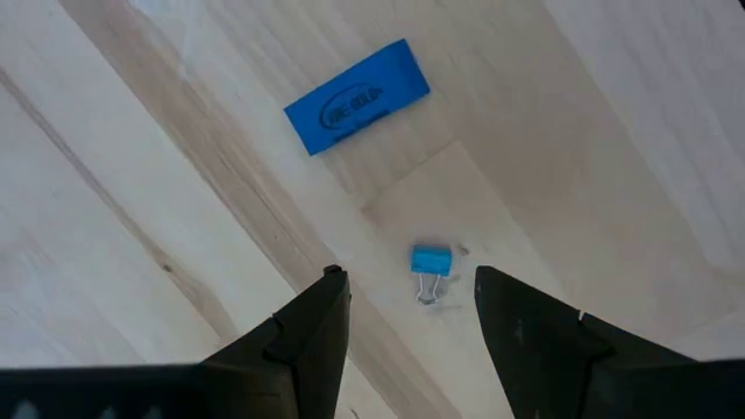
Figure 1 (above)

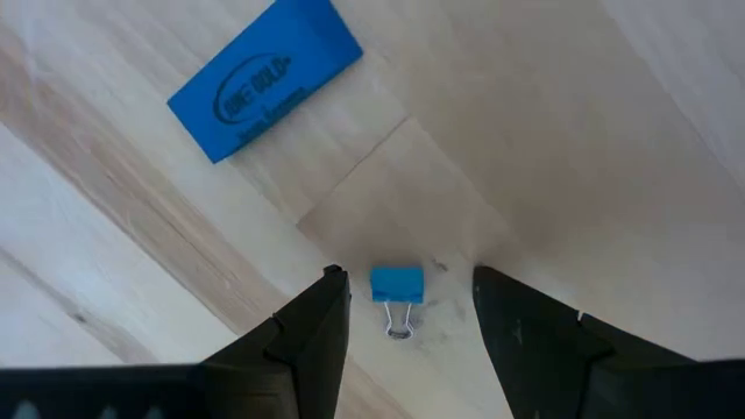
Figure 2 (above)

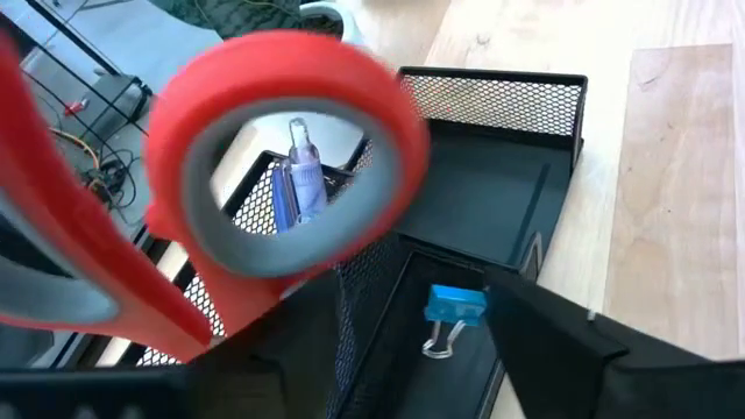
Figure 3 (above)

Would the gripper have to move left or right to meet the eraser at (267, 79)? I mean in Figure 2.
My answer: left.
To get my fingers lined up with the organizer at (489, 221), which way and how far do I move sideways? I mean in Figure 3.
Close to 5.3 cm right.
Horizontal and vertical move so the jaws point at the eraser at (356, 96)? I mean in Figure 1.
It needs 1.7 cm left and 4.9 cm up.
